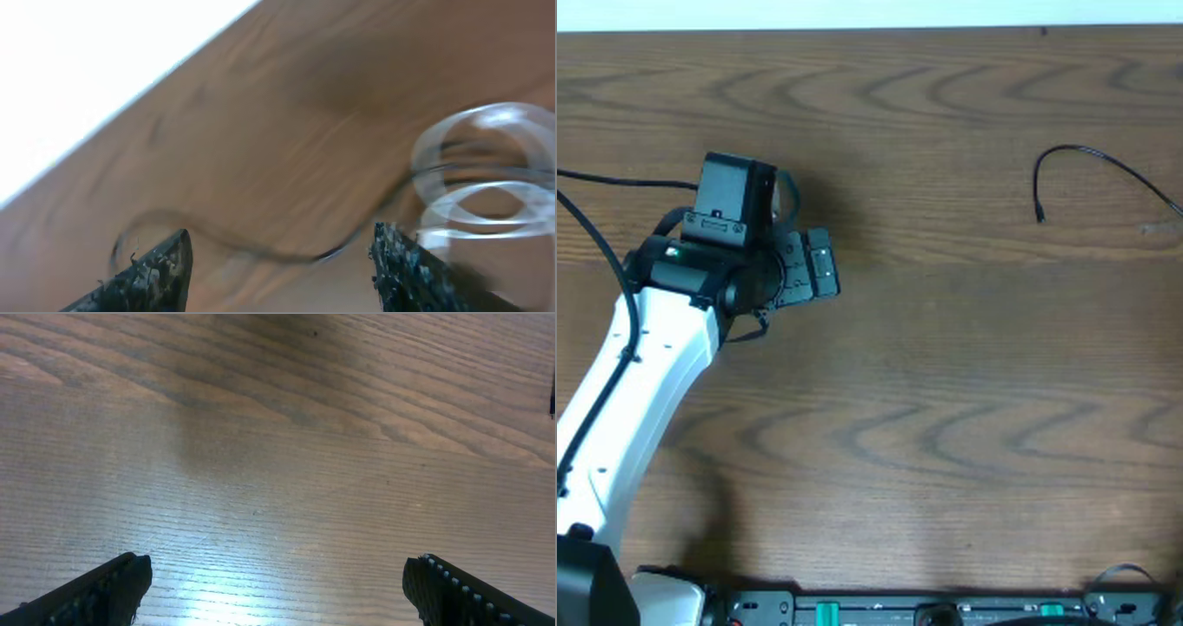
Is the gripper going to be short of the white coil located at x=485, y=173 even after moving 28cm in the direction it points? (Y/N)
N.

can u tell if the white coil located at x=485, y=173 is left or right of gripper
Right.

